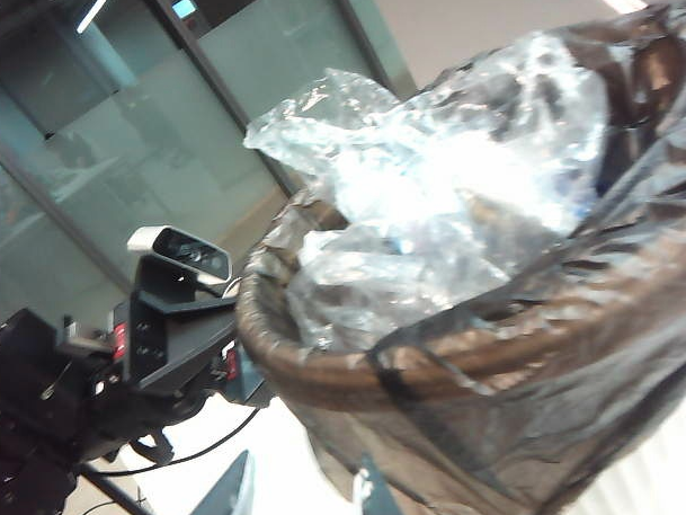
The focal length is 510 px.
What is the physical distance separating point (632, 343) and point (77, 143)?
2855 mm

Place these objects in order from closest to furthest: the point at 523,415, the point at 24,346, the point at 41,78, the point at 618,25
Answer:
the point at 523,415
the point at 618,25
the point at 24,346
the point at 41,78

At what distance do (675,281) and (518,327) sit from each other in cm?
4.2

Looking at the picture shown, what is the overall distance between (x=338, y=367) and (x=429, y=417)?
33 millimetres

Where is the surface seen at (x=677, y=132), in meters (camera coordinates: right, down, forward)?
(0.104, -0.039, 0.158)

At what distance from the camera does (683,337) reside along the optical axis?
14.6 centimetres

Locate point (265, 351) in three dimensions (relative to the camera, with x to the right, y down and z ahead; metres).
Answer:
(-0.031, 0.037, 0.202)

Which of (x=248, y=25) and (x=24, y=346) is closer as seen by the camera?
(x=24, y=346)

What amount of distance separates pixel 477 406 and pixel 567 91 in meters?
0.09

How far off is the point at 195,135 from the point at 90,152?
1.780 ft

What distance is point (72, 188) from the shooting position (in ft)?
8.42

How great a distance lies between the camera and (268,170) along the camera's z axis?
3.15 meters

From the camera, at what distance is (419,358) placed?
150 mm

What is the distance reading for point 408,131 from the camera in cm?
20.0

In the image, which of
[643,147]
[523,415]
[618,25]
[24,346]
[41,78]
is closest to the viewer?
[523,415]

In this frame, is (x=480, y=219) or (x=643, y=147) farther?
(x=643, y=147)

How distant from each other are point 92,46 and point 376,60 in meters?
1.72

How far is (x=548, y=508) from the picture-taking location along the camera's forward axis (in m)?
0.17

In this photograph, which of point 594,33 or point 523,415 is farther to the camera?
point 594,33

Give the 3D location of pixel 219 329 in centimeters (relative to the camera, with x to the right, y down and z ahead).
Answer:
(-6.9, 4.0, 28.7)

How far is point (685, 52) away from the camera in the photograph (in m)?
0.19

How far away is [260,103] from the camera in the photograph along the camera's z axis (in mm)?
3047

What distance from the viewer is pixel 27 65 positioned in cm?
246.0
